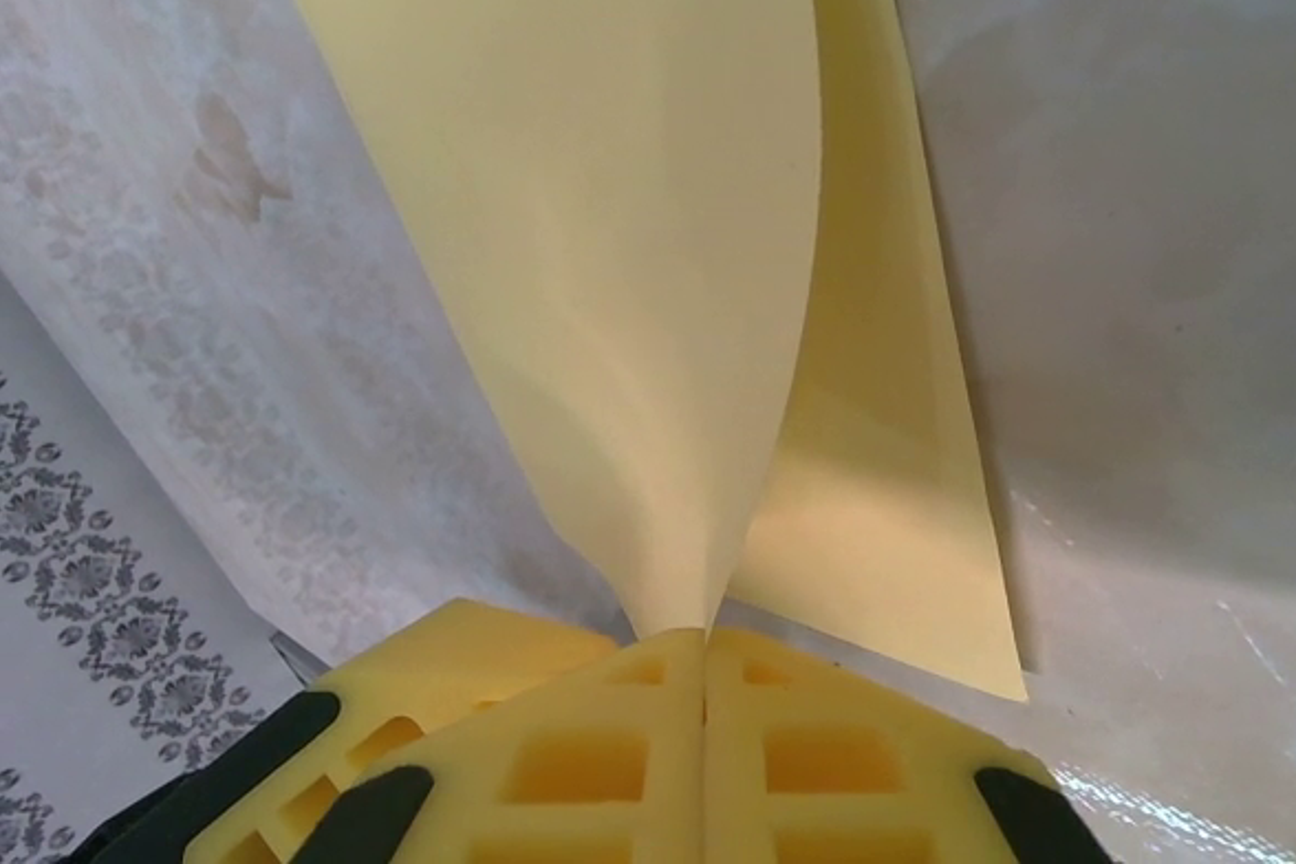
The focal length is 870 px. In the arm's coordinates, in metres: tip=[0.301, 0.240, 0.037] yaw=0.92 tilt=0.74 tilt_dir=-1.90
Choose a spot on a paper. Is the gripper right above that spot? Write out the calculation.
Paper: at (871, 545)
Spot straight below the gripper: (851, 519)
Error right in the picture ~ 0.003 m
Error up in the picture ~ -0.003 m
Picture right, in the arm's axes = (cos(yaw), sin(yaw)) = (cos(0.92), sin(0.92)) = (0.606, 0.796)
Picture up, in the arm's axes = (-sin(yaw), cos(yaw)) = (-0.796, 0.606)
Move = error right * picture right + error up * picture up = 0.003 * (0.606, 0.796) + (-0.003) * (-0.796, 0.606) = (0.004, 0.001) m
New position = tip + move = (0.301, 0.240) + (0.004, 0.001) = (0.305, 0.241) m
Length of the move = sqrt(0.004**2 + 0.001**2) = 0.004 m
Lined up (within 0.02 m)? 0.004 < 0.02, so yes
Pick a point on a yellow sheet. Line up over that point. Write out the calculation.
Yellow sheet: at (554, 3)
Spot straight below the gripper: (851, 519)
Error right in the picture ~ -0.042 m
Error up in the picture ~ 0.056 m
Picture right, in the arm's axes = (cos(yaw), sin(yaw)) = (cos(0.92), sin(0.92)) = (0.606, 0.796)
Picture up, in the arm's axes = (-sin(yaw), cos(yaw)) = (-0.796, 0.606)
Move = error right * picture right + error up * picture up = -0.042 * (0.606, 0.796) + 0.056 * (-0.796, 0.606) = (-0.070, 0.001) m
New position = tip + move = (0.301, 0.240) + (-0.070, 0.001) = (0.231, 0.241) m
Length of the move = sqrt((-0.070)**2 + 0.001**2) = 0.070 m
Lined up to begin with (within 0.02 m)? 0.070 >= 0.02, so no
